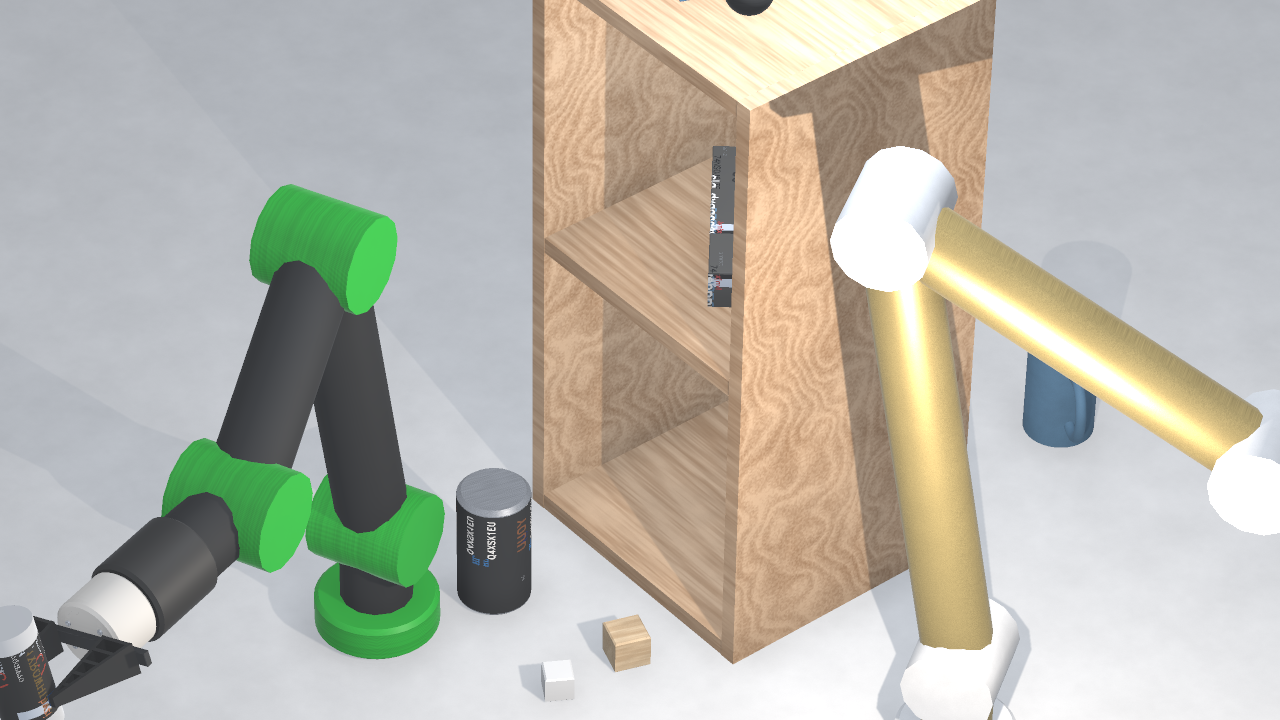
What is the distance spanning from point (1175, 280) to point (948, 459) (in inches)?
31.66

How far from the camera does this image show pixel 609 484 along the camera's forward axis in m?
4.963

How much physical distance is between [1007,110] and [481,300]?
60.4cm

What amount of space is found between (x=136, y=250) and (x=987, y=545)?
0.902 meters

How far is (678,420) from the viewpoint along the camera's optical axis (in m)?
5.025

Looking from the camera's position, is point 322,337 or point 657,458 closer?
point 322,337

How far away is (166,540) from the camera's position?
4.330 meters

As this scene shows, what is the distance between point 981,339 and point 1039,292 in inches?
31.40

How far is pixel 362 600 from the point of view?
4.785 meters

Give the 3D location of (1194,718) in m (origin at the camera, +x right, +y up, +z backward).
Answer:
(0.483, -0.312, -4.753)

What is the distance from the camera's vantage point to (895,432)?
4.480 metres

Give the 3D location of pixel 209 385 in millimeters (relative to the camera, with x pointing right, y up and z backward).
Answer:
(-401, -24, -5091)

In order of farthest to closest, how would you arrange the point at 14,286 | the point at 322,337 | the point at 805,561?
the point at 14,286, the point at 805,561, the point at 322,337

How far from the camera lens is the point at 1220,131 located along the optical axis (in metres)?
5.418

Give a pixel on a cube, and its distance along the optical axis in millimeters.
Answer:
[626,643], 4772 millimeters

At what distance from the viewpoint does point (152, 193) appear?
531.8 cm

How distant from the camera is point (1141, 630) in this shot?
15.884 ft

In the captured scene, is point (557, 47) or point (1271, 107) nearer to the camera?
point (557, 47)
